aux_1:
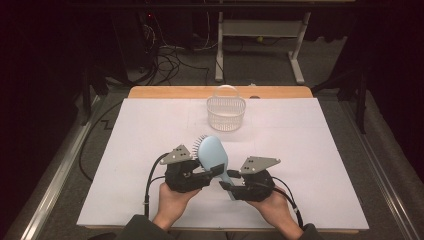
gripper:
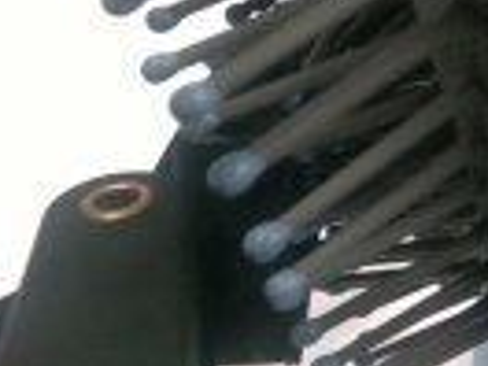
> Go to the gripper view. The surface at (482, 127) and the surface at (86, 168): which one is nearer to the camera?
surface at (482, 127)
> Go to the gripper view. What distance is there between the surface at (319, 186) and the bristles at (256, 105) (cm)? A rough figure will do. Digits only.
1
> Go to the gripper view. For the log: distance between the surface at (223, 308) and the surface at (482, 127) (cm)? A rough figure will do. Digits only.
3
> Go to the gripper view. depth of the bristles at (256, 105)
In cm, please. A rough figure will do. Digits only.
8
